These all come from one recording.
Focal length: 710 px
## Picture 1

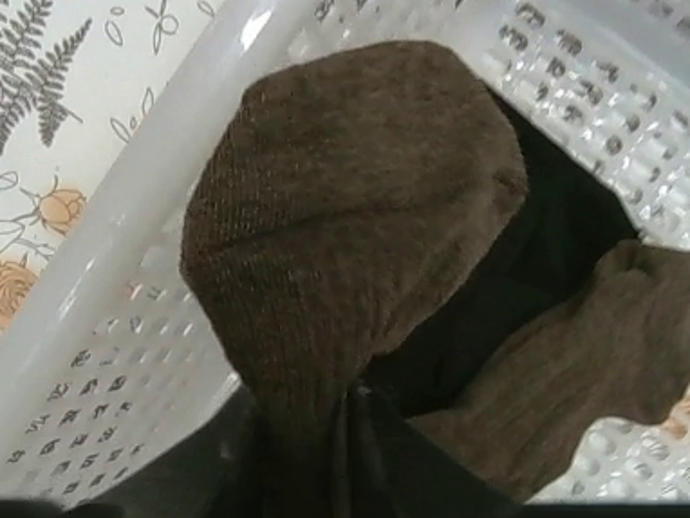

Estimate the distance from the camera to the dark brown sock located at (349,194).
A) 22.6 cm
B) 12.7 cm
B
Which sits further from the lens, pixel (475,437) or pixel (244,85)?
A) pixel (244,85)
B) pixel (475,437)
B
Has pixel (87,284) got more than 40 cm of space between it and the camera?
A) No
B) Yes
A
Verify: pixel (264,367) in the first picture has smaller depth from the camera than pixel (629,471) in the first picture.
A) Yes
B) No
A
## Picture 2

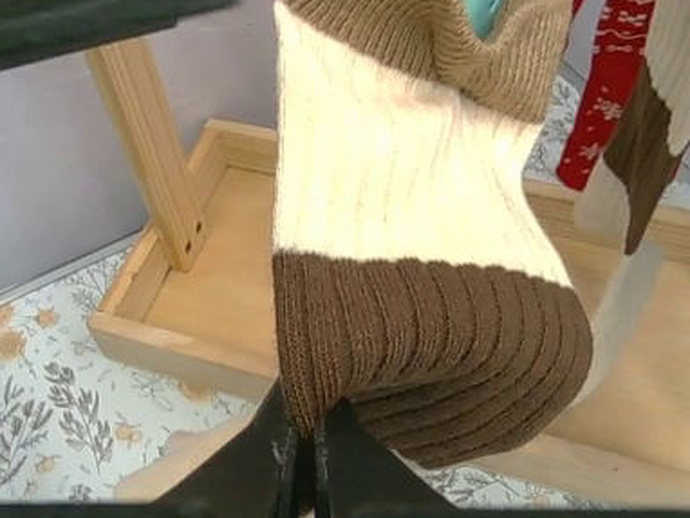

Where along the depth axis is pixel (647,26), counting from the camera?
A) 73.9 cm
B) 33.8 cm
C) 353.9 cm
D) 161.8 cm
B
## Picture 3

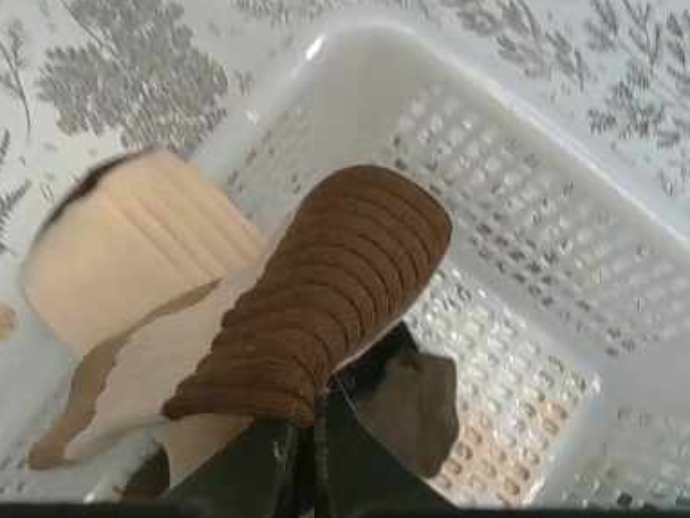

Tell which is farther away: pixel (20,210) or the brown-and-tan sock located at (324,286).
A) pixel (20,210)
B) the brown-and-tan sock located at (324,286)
A
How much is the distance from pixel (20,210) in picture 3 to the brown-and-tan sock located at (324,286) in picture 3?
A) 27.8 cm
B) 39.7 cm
A
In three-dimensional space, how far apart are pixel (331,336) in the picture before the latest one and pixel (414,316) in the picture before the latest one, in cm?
1.6 cm
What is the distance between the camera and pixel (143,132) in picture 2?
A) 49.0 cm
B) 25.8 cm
A
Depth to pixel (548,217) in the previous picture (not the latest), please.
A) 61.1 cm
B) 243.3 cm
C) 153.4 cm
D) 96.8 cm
A
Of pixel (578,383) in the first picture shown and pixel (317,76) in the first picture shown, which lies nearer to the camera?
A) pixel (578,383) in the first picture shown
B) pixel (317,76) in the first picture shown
B
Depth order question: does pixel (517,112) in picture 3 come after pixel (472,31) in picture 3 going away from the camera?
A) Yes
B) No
B
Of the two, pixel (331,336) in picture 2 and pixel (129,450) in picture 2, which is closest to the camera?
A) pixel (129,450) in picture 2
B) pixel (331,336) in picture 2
B
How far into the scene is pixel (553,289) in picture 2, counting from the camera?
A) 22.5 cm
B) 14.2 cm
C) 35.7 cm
B
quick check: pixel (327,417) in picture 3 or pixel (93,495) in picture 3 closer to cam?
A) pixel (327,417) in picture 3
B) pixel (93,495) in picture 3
A
